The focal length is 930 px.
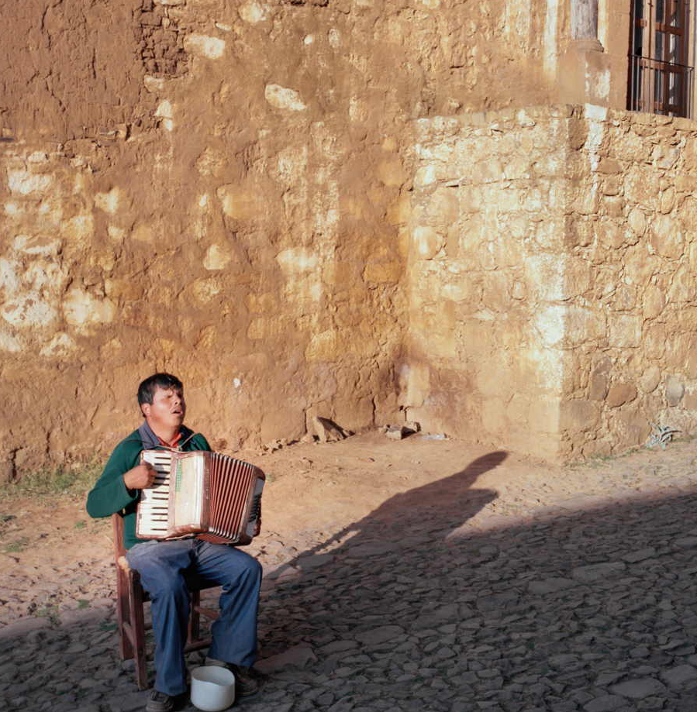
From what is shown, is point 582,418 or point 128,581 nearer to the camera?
point 128,581

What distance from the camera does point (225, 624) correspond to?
3.29 m

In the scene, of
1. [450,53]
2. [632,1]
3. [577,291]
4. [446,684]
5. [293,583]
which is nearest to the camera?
[446,684]

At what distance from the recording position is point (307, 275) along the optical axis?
6537 mm

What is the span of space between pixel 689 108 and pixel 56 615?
7.92 metres

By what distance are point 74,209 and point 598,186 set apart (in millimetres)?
3320

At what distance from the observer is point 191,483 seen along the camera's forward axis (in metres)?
3.15

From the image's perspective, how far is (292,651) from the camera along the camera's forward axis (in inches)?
140

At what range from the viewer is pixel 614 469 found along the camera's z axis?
234 inches

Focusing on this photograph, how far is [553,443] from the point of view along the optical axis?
5.99 meters

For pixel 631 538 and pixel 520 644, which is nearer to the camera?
pixel 520 644

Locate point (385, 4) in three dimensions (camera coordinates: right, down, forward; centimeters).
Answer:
(27, -259, 670)

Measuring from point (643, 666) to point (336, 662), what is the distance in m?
1.09

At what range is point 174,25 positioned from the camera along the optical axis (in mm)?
5892

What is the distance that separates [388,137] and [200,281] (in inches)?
72.1

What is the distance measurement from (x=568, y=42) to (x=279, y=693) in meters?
5.56

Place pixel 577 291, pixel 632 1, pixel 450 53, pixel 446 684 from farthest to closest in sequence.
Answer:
1. pixel 632 1
2. pixel 450 53
3. pixel 577 291
4. pixel 446 684

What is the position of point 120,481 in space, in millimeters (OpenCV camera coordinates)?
(-787, 433, 3250)

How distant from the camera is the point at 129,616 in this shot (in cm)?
358

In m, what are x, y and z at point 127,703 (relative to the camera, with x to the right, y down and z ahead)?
(-0.74, 1.16, 3.17)

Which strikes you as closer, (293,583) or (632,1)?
(293,583)

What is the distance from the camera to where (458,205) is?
6.53m

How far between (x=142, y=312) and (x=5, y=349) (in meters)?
0.84
